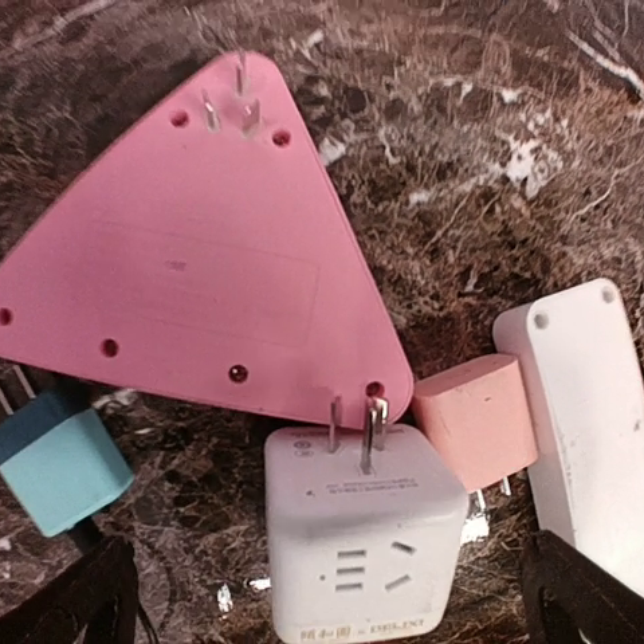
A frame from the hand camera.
how far do my fingers have to go to hit the pink triangular socket block, each way
In centimetres, please. Answer in a sentence.
=> The move that takes the tool tip to the pink triangular socket block, in its own frame, is 4.2 cm to the left, 5.1 cm up and 7.0 cm forward.
How far does the hand have to reach forward to get level with the plug at (63, 468) in centimetres? Answer in a sentence.
=> The plug at (63, 468) lies ahead of the gripper tips, along the gripper axis, by 4.0 cm.
After going 2 cm forward, am I still short of the white power strip at (595, 475)?
=> yes
How far is the plug at (63, 468) displaced sideways from the gripper fingers in centimetres? Answer in a sentence.
=> To line the gripper up with the plug at (63, 468), it needs to move 9.2 cm to the left.
Which direction and how far sideways to align the fingertips with the white power strip at (595, 475) in centimetres? Answer in a sentence.
=> Laterally, the white power strip at (595, 475) lies away from the gripper tips by 10.1 cm to the right.
